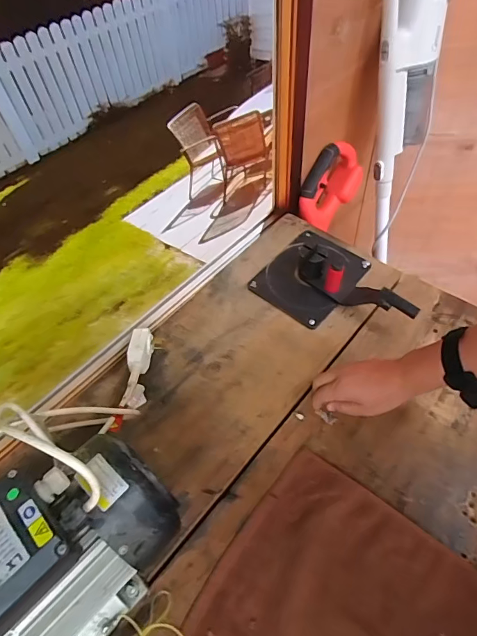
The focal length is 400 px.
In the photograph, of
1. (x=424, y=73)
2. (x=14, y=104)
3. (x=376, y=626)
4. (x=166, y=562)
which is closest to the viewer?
(x=14, y=104)

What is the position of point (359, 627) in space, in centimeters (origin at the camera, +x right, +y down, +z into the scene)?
(13.8, 35.1, 45.3)

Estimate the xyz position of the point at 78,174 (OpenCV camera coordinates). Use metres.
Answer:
(-0.187, -0.169, 0.469)

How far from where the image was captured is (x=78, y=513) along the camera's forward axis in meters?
0.339

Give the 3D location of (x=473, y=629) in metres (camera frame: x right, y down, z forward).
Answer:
(0.259, 0.343, 0.441)

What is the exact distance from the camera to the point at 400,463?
1.825 ft

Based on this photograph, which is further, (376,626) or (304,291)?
(304,291)

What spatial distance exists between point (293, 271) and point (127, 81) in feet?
1.431

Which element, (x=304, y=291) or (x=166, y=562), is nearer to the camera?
(x=166, y=562)

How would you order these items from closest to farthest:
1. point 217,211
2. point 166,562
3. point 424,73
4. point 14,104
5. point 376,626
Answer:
point 14,104 < point 376,626 < point 166,562 < point 217,211 < point 424,73

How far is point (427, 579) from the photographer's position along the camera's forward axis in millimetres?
472

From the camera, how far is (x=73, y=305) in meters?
0.563

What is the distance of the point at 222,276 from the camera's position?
789 mm

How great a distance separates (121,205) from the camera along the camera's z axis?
536 mm

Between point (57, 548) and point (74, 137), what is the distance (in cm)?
40.1

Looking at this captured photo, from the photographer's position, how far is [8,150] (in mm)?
398

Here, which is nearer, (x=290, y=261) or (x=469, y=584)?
(x=469, y=584)

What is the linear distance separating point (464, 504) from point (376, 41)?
2.652 feet

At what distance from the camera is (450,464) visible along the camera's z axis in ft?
1.810

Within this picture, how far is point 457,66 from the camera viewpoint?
0.853m

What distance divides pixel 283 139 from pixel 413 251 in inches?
29.69

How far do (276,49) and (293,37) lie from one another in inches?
2.16

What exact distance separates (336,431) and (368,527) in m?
0.129
